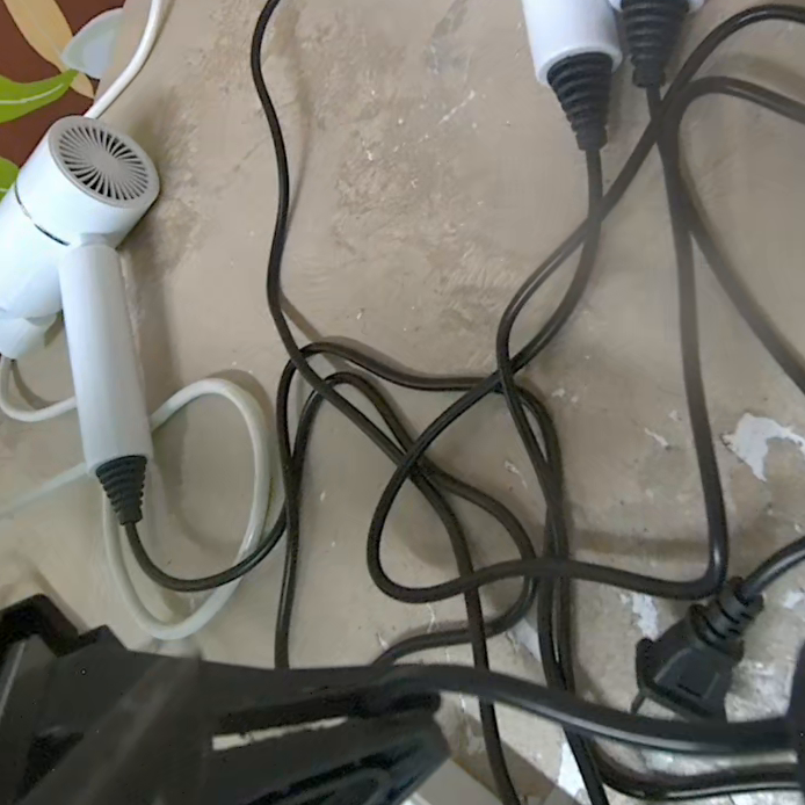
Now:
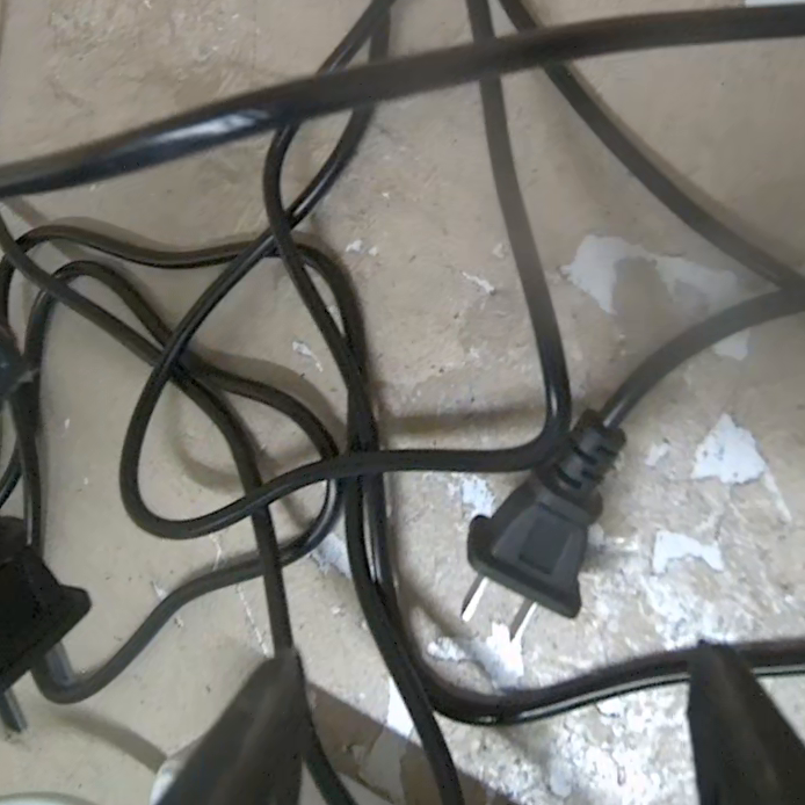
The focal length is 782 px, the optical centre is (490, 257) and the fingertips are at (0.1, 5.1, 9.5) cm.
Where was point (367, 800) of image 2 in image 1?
out of view
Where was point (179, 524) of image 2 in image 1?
[407, 591]
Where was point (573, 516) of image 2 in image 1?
[721, 660]
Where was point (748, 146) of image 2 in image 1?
out of view
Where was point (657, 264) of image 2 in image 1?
[802, 445]
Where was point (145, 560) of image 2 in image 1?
[374, 615]
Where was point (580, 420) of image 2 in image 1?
[731, 581]
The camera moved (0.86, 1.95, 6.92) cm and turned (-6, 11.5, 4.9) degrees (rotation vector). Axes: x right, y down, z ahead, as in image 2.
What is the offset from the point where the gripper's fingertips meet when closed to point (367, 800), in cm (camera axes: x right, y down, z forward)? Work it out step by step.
In image 1: out of view, so can't triangulate
Depth by eye ≈ 19.7 cm
Right of the camera ≈ -3.1 cm
Down from the camera ≈ 12.8 cm
From the fingertips = (right, down, depth) − fingertips = (-3.1, 12.8, 19.7) − (0.1, 5.1, 9.5) = (-3.2, 7.7, 10.2) cm
Between the fingers? no
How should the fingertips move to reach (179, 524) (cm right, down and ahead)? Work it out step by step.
In image 1: (407, 591)
Lens distortion: small
Without the rotation = (407, 591) rotated by (6, -11.5, -4.9) degrees = (275, 521)
Parallax in x = 275 − 179 = 96 px
Pixels from centre = 275 − 490 = -215 px
Depth = (focal length × move right − pixels from centre × move ahead) / parallax = (782 × 0.86 − (-215) × 6.92) / 96 = (672.52 − (-1487.8)) / 96 = 2160.32 / 96 = 22.5 cm
Right of the camera ≈ -9.0 cm
Down from the camera ≈ 7.2 cm
From the fingertips = (right, down, depth) − fingertips = (-9.0, 7.2, 22.5) − (0.1, 5.1, 9.5) = (-9.1, 2.1, 13.0) cm
Between the fingers? no
